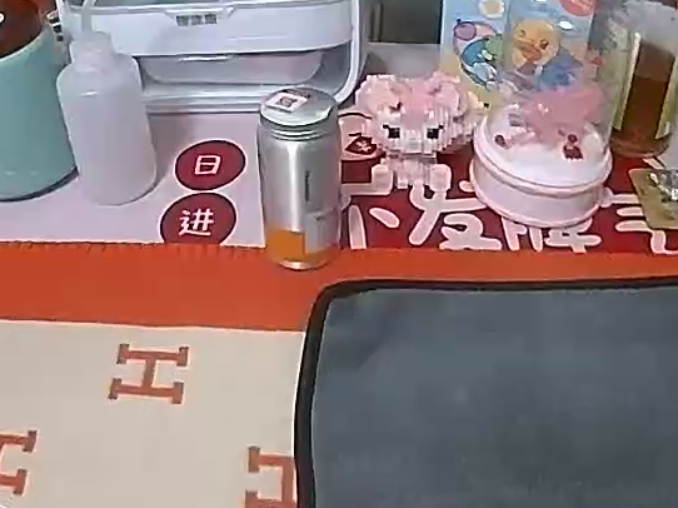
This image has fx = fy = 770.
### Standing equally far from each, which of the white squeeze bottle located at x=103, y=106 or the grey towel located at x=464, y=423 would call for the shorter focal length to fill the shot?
the grey towel

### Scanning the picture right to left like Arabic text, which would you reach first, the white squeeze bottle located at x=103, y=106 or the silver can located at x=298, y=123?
the silver can

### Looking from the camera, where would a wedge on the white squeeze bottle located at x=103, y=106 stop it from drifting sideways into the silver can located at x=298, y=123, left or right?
right

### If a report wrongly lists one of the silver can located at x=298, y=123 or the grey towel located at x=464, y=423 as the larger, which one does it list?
the silver can

